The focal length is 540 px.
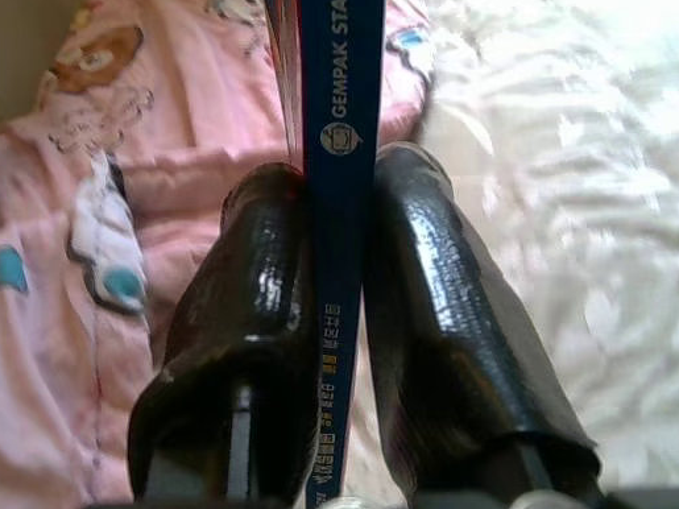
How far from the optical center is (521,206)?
0.491 m

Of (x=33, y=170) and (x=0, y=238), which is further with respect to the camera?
(x=33, y=170)

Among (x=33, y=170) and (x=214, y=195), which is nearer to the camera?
(x=214, y=195)

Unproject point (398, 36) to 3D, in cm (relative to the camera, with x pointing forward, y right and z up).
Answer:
(67.2, 7.4, 27.8)

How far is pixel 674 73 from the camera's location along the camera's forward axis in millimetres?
574

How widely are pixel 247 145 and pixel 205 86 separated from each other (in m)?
0.155

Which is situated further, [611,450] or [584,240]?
[584,240]

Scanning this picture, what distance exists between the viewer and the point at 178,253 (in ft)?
1.488

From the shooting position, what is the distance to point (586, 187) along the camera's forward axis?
0.492 m

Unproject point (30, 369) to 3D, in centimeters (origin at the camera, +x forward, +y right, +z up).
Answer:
(37.7, -22.8, -8.5)

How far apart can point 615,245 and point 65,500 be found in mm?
460

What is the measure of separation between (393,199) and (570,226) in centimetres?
43.8

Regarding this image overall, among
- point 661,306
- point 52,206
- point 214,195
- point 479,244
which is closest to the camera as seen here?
point 479,244

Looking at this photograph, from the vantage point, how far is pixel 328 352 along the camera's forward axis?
10.1cm

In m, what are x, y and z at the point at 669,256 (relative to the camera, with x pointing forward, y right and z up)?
(0.428, 0.263, -0.002)

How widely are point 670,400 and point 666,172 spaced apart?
0.754 feet

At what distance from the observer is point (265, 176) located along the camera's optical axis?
7.8cm

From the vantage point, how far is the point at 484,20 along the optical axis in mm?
724

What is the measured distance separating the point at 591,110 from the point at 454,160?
15.8 cm

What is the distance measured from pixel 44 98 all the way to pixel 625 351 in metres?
0.854

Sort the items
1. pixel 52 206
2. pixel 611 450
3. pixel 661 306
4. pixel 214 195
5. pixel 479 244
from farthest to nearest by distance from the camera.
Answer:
pixel 52 206
pixel 214 195
pixel 661 306
pixel 611 450
pixel 479 244

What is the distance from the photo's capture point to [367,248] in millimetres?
82

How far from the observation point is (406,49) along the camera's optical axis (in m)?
0.645
